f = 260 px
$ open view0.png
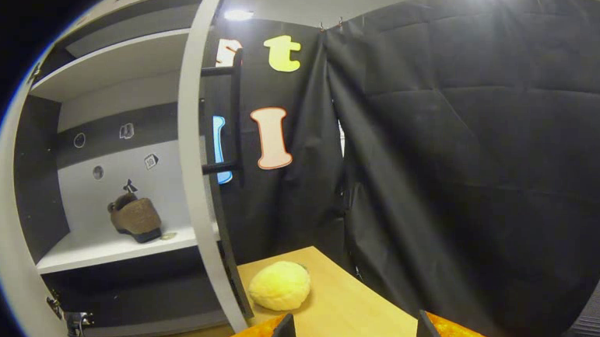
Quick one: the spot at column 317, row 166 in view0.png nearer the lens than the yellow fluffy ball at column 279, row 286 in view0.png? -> No
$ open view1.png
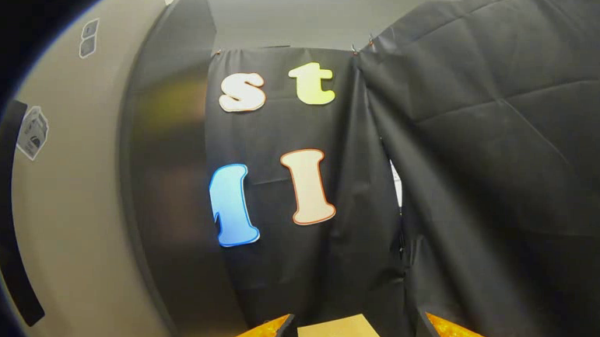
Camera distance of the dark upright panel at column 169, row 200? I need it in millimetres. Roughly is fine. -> 346 mm
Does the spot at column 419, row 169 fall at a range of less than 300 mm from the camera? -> No
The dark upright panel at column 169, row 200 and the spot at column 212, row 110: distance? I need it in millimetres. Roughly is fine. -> 656 mm
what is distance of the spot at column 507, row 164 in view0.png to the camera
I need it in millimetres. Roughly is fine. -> 543 mm
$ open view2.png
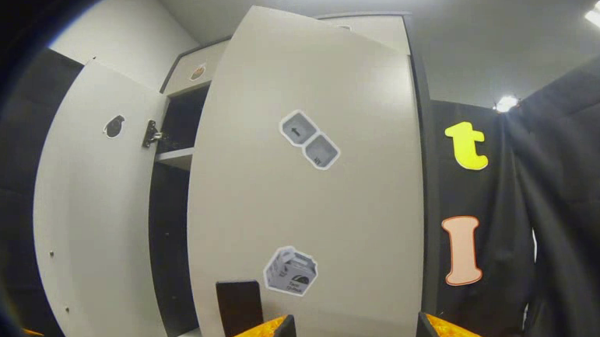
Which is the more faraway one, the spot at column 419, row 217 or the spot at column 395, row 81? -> The spot at column 395, row 81
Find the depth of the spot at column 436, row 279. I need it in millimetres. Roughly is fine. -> 220 mm
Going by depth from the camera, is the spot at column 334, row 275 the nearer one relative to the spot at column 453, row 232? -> Yes
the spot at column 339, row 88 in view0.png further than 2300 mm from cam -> No
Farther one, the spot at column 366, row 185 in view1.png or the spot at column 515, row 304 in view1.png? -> The spot at column 366, row 185 in view1.png
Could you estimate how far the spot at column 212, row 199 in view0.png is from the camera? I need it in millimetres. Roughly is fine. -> 394 mm
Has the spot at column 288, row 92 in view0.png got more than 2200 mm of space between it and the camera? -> No
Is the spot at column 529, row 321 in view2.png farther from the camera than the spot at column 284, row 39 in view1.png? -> No
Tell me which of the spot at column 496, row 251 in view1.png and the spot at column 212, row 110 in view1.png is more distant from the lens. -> The spot at column 212, row 110 in view1.png
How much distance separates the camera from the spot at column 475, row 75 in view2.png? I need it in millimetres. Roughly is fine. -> 1092 mm
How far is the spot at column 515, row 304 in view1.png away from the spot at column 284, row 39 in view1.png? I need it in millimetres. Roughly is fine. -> 1535 mm
